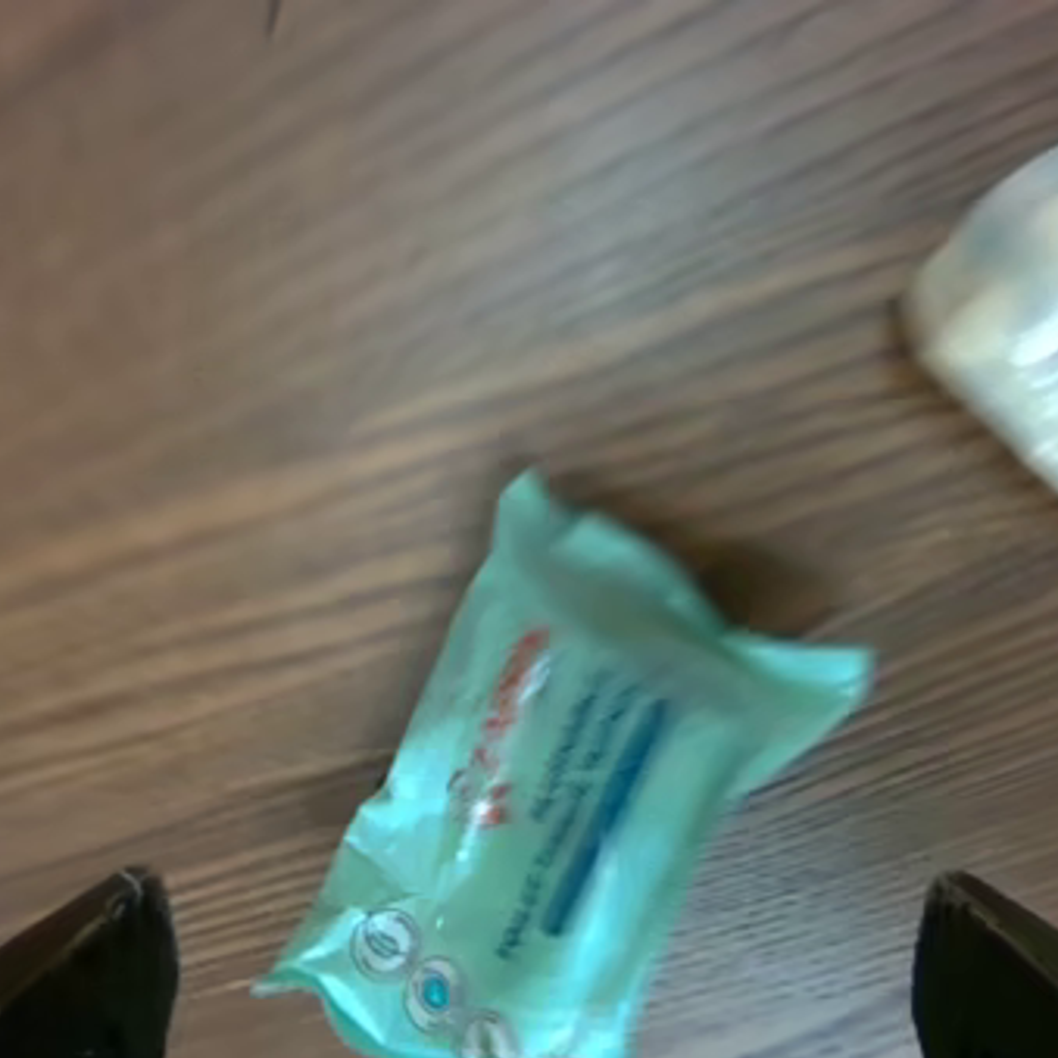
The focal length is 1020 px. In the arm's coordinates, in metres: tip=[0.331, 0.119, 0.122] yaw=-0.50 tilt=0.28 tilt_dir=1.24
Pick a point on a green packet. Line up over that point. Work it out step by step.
Green packet: at (616, 713)
Going straight down, the gripper lands at: (567, 659)
Gap right in the image ~ 0.009 m
Gap up in the image ~ -0.009 m
Image right, in the arm's axes = (cos(yaw), sin(yaw)) = (cos(-0.50), sin(-0.50)) = (0.878, -0.479)
Image up, in the arm's axes = (-sin(yaw), cos(yaw)) = (0.479, 0.878)
Move = gap right * image right + gap up * image up = 0.009 * (0.878, -0.479) + (-0.009) * (0.479, 0.878) = (0.004, -0.012) m
Goal = tip + move = (0.331, 0.119) + (0.004, -0.012) = (0.335, 0.107) m
Distance to move = sqrt(0.004**2 + (-0.012)**2) = 0.013 m
Lined up before the move (within 0.02 m)? 0.013 < 0.02, so yes
